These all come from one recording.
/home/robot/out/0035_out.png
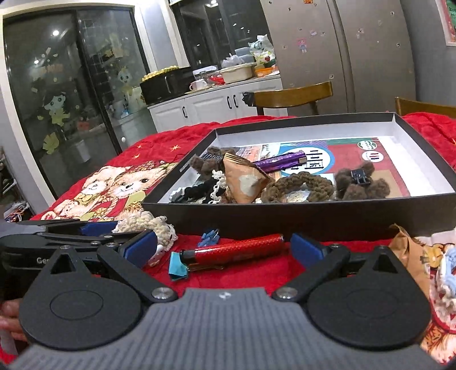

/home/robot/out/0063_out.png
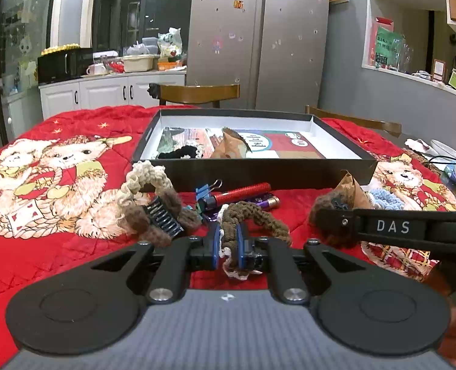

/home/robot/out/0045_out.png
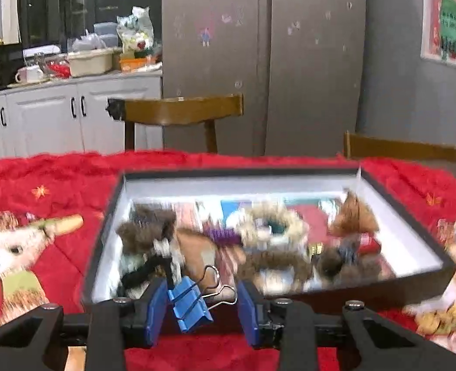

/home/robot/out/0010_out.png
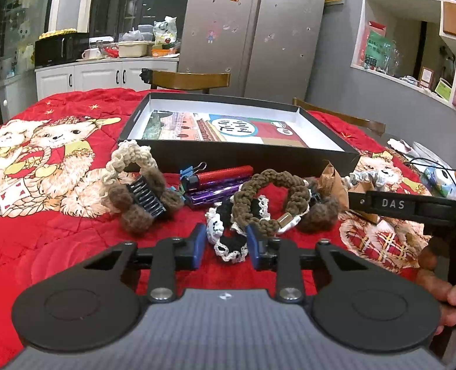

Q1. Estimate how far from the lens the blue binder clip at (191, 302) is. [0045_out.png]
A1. The picture puts the blue binder clip at (191, 302) at a depth of 5.8 in.

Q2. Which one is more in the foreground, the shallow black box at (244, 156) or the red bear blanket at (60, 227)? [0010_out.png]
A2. Of the red bear blanket at (60, 227) and the shallow black box at (244, 156), the one nearer the lens is the red bear blanket.

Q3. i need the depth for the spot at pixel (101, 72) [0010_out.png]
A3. The spot at pixel (101, 72) lies at roughly 54.6 in from the camera.

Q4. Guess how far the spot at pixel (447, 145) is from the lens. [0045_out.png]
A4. Along the camera's viewing axis, the spot at pixel (447, 145) is 30.3 in out.

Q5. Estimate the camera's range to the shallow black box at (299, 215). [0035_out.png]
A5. Along the camera's viewing axis, the shallow black box at (299, 215) is 5.9 in out.

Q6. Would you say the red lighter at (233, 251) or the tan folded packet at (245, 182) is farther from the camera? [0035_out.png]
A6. Ranking the red lighter at (233, 251) and the tan folded packet at (245, 182) by depth, the farther comes out as the tan folded packet.

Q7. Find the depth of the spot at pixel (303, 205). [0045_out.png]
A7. Looking through the camera, the spot at pixel (303, 205) is about 15.6 in away.

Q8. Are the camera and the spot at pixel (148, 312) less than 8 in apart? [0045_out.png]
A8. yep

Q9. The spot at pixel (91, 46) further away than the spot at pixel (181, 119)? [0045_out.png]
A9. yep

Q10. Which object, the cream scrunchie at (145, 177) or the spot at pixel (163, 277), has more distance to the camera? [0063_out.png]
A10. Of the cream scrunchie at (145, 177) and the spot at pixel (163, 277), the camera is farther from the cream scrunchie at (145, 177).

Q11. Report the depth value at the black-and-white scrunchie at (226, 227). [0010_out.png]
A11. The estimated depth of the black-and-white scrunchie at (226, 227) from the camera is 6.9 in.

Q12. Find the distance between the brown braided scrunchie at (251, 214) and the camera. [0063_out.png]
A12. The brown braided scrunchie at (251, 214) has a depth from the camera of 6.8 in.

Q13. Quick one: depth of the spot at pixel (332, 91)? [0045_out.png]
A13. Relative to the camera, the spot at pixel (332, 91) sits at a depth of 56.6 in.

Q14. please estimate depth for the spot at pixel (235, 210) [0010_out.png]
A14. The spot at pixel (235, 210) is at a depth of 6.9 in.

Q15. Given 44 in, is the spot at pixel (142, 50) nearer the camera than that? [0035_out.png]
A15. nope

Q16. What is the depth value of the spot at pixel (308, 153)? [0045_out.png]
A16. The camera sees the spot at pixel (308, 153) at a depth of 60.8 in.

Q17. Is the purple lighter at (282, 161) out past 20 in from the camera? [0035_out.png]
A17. nope

